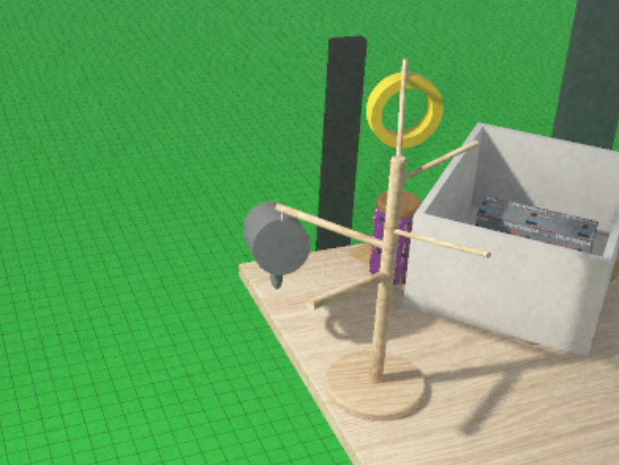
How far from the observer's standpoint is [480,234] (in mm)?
1482

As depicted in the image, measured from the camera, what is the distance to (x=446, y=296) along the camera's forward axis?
5.108 ft

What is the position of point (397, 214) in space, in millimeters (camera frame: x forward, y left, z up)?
(1265, -113, 23)

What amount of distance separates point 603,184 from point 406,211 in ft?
1.417

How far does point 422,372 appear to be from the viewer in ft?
4.775

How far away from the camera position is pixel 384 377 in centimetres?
141.9

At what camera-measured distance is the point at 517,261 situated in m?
1.478

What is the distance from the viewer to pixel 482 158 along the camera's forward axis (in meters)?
1.851

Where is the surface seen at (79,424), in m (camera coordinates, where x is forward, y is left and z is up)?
(2.545, 0.591, -0.493)

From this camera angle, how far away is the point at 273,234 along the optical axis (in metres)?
1.355

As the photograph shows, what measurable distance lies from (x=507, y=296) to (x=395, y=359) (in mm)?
207

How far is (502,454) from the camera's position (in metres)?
1.312

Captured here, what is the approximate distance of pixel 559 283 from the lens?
1467 mm

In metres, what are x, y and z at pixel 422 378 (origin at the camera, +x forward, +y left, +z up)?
(1.420, -0.163, -0.211)

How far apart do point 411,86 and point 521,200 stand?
58.7 cm
